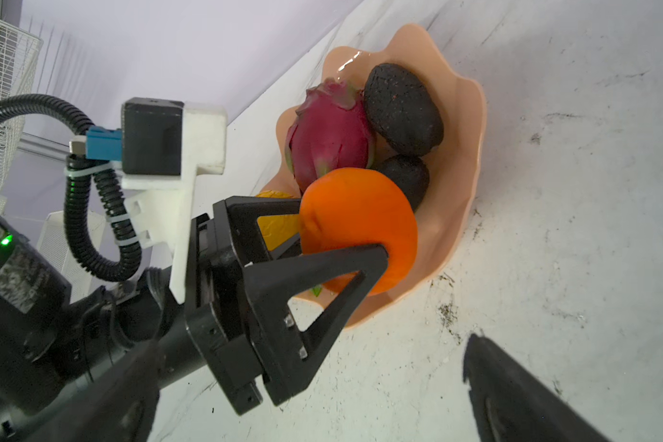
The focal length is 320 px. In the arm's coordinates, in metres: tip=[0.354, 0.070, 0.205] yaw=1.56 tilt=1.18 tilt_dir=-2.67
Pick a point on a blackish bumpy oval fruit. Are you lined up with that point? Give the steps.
Blackish bumpy oval fruit: pixel (402, 113)
Where the gripper would land if lowered straight down: (532, 364)
Gap right in the image ≈ -0.024 m
Gap up in the image ≈ 0.165 m
Image right, in the arm's axes = (cos(yaw), sin(yaw)) = (cos(1.56), sin(1.56)) = (0.011, 1.000)
Image up, in the arm's axes = (-sin(yaw), cos(yaw)) = (-1.000, 0.011)
Move = gap right × image right + gap up × image up = -0.024 × (0.011, 1.000) + 0.165 × (-1.000, 0.011) = (-0.165, -0.022) m
New position = tip + move = (0.354, 0.070) + (-0.165, -0.022) = (0.189, 0.048) m
Distance to move = √((-0.165)² + (-0.022)²) = 0.166 m
Lined up (within 0.02 m)? 0.166 ≥ 0.02, so no
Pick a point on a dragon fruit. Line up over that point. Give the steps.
Dragon fruit: pixel (329, 137)
Where the gripper would land if lowered straight down: (532, 364)
Gap right in the image ≈ -0.088 m
Gap up in the image ≈ 0.167 m
Image right, in the arm's axes = (cos(yaw), sin(yaw)) = (cos(1.56), sin(1.56)) = (0.011, 1.000)
Image up, in the arm's axes = (-sin(yaw), cos(yaw)) = (-1.000, 0.011)
Move = gap right × image right + gap up × image up = -0.088 × (0.011, 1.000) + 0.167 × (-1.000, 0.011) = (-0.168, -0.086) m
New position = tip + move = (0.354, 0.070) + (-0.168, -0.086) = (0.186, -0.016) m
Distance to move = √((-0.168)² + (-0.086)²) = 0.189 m
Already lined up (within 0.02 m)? 0.189 ≥ 0.02, so no
